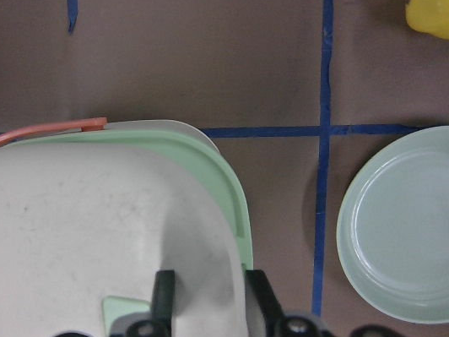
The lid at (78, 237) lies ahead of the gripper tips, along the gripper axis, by 3.3 centimetres.
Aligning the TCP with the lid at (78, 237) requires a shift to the left.
